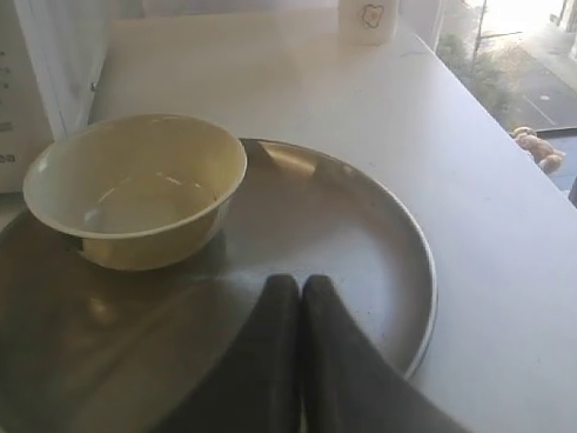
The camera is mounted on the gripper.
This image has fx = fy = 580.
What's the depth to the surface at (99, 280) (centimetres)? 34.7 cm
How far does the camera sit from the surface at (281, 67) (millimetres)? 594 mm
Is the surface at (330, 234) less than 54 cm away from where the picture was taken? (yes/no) Yes
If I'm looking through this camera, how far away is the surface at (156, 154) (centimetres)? 40.3 cm
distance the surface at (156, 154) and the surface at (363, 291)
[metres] 0.172 m
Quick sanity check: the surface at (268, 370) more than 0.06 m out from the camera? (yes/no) Yes
